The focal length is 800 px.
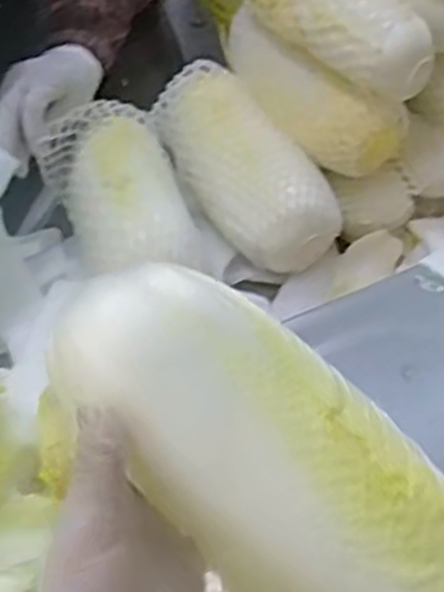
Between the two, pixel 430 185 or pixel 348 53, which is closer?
pixel 348 53

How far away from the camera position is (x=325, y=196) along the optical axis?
0.755 metres

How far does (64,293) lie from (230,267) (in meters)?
0.154

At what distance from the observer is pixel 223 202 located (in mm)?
761

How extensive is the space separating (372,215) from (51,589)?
0.581 metres

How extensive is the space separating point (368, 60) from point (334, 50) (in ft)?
0.099

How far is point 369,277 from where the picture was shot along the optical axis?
0.763m

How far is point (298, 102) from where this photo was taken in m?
0.772

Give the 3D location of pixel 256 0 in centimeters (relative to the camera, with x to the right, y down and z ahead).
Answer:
(3.4, -26.6, 77.6)

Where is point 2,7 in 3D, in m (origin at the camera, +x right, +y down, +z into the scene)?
(-0.295, -0.386, 1.193)

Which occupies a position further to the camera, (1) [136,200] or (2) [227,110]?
(2) [227,110]

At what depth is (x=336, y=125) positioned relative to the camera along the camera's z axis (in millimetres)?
744

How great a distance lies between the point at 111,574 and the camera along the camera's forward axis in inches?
11.15

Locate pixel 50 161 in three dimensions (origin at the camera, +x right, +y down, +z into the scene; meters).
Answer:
(-0.153, -0.119, 0.770)

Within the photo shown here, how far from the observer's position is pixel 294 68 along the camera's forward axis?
0.770m

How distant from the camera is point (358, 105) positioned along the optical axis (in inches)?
28.86

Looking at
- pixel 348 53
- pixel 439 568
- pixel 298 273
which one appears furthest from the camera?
pixel 298 273

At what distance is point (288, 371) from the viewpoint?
32.8 centimetres

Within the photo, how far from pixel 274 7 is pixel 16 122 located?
0.810 feet

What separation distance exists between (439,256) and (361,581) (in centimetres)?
52.1

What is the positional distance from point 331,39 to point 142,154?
0.192 meters

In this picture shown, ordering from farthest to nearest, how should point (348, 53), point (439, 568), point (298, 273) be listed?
point (298, 273)
point (348, 53)
point (439, 568)

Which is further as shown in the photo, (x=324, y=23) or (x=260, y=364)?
(x=324, y=23)
